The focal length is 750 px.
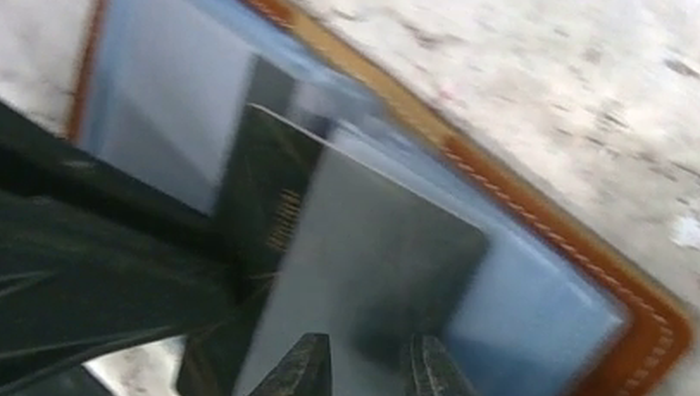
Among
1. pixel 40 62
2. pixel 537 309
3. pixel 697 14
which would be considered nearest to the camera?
pixel 697 14

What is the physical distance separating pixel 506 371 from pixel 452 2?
7.1cm

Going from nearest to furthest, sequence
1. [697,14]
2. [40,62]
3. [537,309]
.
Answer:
[697,14]
[537,309]
[40,62]

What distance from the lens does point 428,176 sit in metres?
0.14

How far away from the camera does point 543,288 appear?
13.4cm

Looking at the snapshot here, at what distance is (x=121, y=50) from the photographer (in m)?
0.19

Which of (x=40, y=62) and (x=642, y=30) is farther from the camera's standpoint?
(x=40, y=62)

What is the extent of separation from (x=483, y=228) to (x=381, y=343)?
35 millimetres

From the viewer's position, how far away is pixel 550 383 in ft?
0.45

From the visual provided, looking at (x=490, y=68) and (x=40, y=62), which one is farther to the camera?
(x=40, y=62)

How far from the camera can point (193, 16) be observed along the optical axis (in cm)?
17.2

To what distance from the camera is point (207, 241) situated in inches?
6.57

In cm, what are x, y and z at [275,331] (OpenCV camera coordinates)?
(-1.6, 3.0, 16.7)

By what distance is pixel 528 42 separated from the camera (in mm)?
133

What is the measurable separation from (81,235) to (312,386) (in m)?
0.06

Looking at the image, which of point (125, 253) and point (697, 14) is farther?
point (125, 253)

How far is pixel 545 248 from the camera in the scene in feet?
0.44

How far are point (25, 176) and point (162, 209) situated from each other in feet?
0.09

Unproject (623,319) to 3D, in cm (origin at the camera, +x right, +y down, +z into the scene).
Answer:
(5.0, 2.2, 13.1)

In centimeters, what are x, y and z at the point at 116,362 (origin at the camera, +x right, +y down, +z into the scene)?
(-7.5, 5.4, 24.3)

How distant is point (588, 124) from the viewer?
0.13 m

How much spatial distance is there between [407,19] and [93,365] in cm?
16.9
